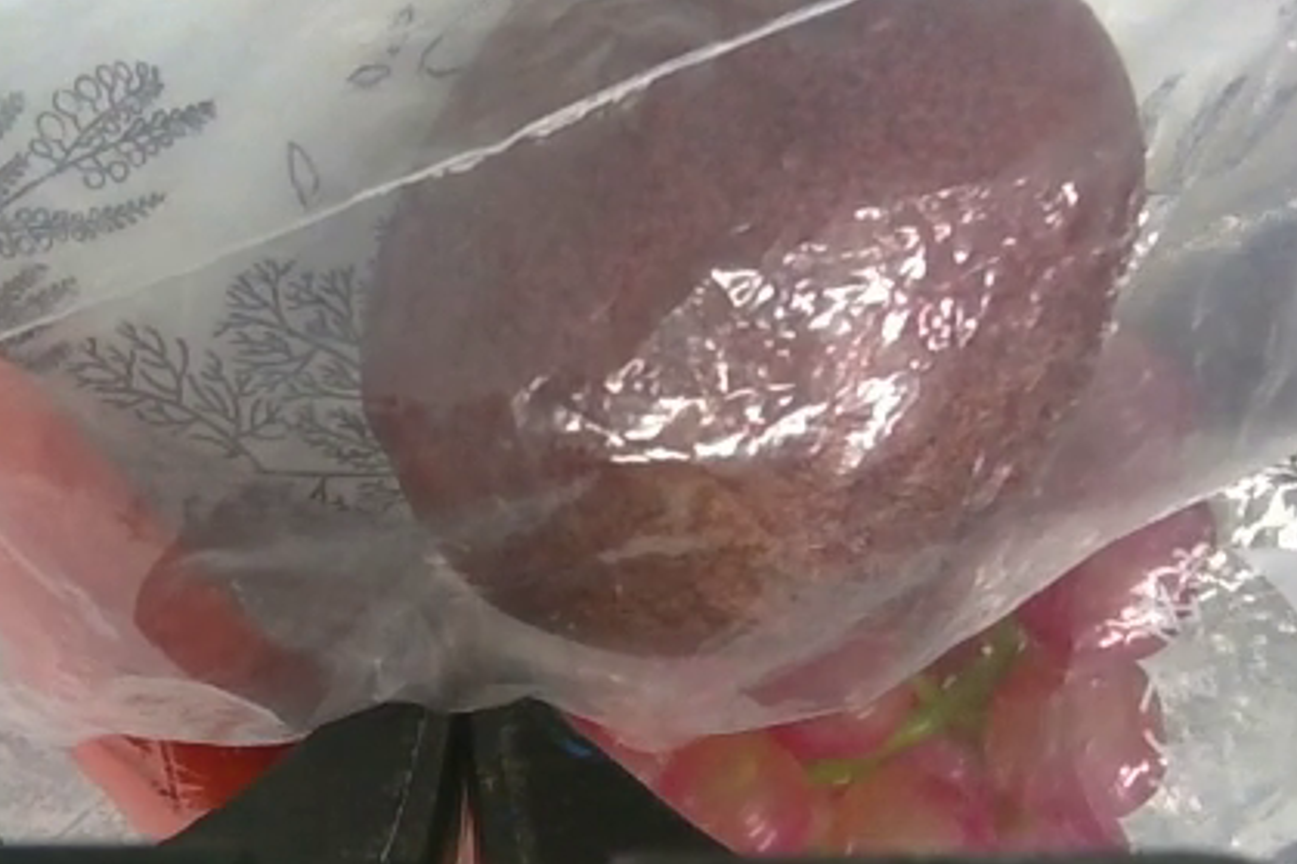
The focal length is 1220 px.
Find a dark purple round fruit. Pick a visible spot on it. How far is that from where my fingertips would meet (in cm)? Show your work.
Where the fingertips would meet: pixel (462, 645), depth ≈ 14.9 cm
Dark purple round fruit: pixel (722, 345), depth ≈ 9.2 cm
Ahead = object depth - fingertip depth = 9.2 - 14.9 = -5.7 cm
Right of the fingertips ≈ 2.0 cm
Down from the fingertips ≈ -3.0 cm
Total distance = √(ahead² + right² + down²) = √((-5.7)² + 2.0² + (-3.0)²) = 6.7 cm
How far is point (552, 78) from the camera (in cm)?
10.2
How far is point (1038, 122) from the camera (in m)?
0.092
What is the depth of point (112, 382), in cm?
12.5
